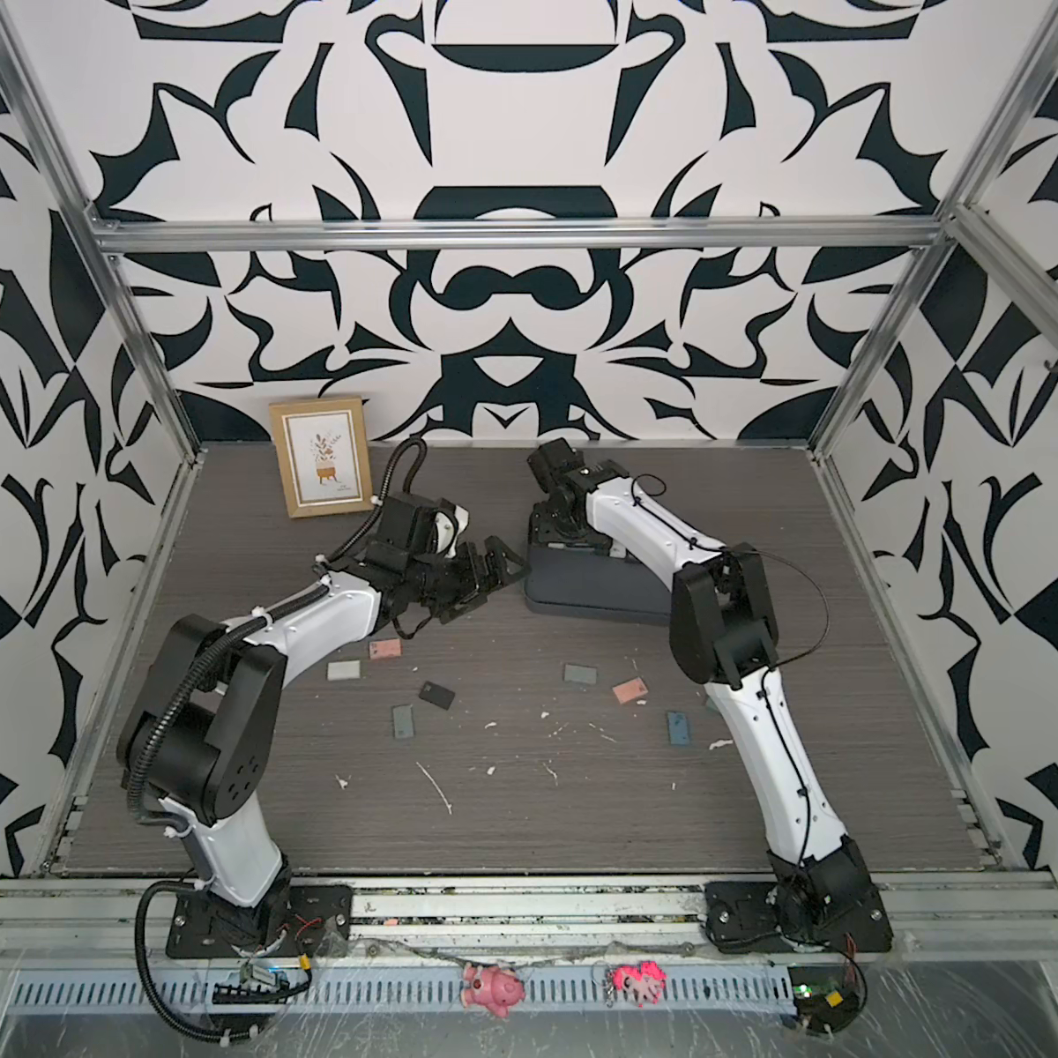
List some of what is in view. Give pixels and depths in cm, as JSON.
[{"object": "pink eraser", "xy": [623, 693], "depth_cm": 92.7}, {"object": "black eraser", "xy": [436, 695], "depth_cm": 93.0}, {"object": "grey eraser", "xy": [402, 716], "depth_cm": 90.1}, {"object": "wooden picture frame", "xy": [325, 458], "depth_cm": 108.1}, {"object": "blue eraser", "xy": [677, 721], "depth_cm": 89.5}]
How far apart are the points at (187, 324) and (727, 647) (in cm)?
93.2
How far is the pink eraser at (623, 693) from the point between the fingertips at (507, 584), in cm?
22.6
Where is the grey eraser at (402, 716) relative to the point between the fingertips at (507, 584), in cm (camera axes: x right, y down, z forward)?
-14.1, 17.9, 0.4
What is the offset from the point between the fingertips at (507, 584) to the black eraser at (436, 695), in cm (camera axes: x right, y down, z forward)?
-9.7, 15.8, 3.3
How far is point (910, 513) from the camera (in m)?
1.001
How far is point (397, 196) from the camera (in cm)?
91.9
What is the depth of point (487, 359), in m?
1.119
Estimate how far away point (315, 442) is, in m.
1.074
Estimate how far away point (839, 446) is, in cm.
124.0
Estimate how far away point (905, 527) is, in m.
1.016
